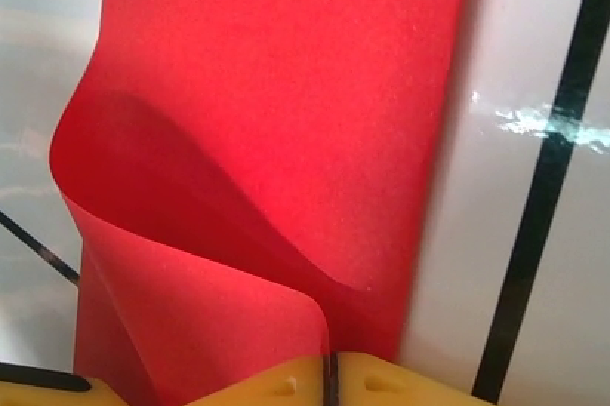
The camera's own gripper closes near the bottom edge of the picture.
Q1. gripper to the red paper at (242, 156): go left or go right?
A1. left

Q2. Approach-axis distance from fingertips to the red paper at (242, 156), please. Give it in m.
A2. 0.03 m

